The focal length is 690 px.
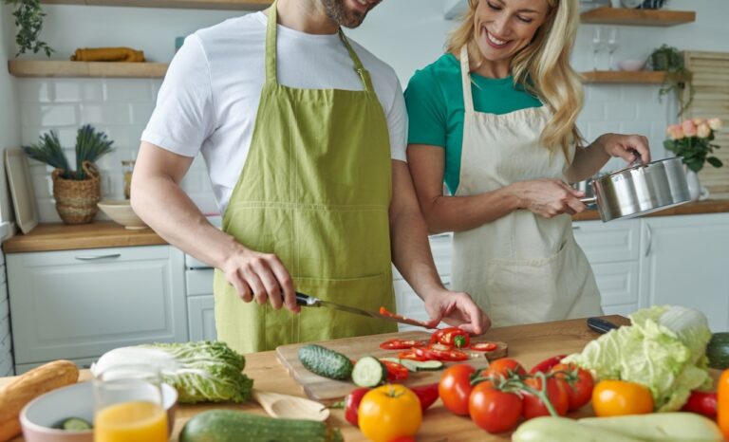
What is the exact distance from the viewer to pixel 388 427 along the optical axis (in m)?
0.92

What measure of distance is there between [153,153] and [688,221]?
3.08 m

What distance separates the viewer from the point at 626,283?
3.62 m

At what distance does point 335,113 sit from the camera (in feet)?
5.12

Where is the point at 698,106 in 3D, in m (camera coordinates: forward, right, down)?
(4.12, 2.01, -0.69)

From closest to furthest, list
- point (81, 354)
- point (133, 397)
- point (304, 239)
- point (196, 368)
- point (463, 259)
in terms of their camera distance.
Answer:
point (133, 397) < point (196, 368) < point (304, 239) < point (463, 259) < point (81, 354)

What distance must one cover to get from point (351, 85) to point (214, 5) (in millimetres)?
1868

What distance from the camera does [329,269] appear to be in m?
1.53

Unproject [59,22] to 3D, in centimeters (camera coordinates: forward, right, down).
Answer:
(326, -145, -95)

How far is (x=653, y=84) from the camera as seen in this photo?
4098 mm

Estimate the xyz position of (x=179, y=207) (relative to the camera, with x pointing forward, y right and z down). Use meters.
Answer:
(1.42, -0.38, -0.03)

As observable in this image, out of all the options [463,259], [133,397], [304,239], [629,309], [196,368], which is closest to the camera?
[133,397]

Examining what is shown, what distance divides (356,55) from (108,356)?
94 cm

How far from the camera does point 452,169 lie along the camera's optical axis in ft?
6.07

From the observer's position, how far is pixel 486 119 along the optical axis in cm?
180

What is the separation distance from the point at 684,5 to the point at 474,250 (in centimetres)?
312

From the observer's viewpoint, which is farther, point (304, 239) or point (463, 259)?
point (463, 259)

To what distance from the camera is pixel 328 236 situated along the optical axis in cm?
153

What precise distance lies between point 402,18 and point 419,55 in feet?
0.71

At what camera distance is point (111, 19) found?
3312 mm

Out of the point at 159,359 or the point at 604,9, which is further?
the point at 604,9

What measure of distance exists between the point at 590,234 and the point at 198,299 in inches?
77.5

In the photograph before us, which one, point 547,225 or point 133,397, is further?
point 547,225
